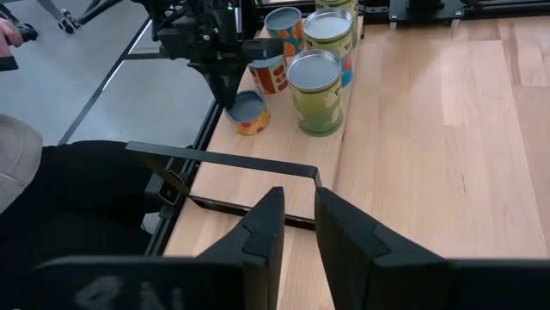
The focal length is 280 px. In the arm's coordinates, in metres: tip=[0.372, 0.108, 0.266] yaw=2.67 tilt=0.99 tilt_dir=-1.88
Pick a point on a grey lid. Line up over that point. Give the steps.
Grey lid: at (314, 71)
Where the gripper would land: (340, 301)
Gap right in the picture ≈ 0.007 m, after correcting for the viewing angle (in raw pixels, the point is left of the landing spot)
Gap up in the picture ≈ 0.225 m
Picture right, in the arm's axes = (cos(yaw), sin(yaw)) = (cos(2.67), sin(2.67)) = (-0.891, 0.454)
Picture up, in the arm's axes = (-sin(yaw), cos(yaw)) = (-0.454, -0.891)
Move = gap right × picture right + gap up × picture up = 0.007 × (-0.891, 0.454) + 0.225 × (-0.454, -0.891) = (-0.108, -0.197) m
Goal = tip + move = (0.372, 0.108) + (-0.108, -0.197) = (0.264, -0.089) m
Distance to move = √((-0.108)² + (-0.197)²) = 0.225 m
Lined up already (within 0.02 m)? 0.225 ≥ 0.02, so no
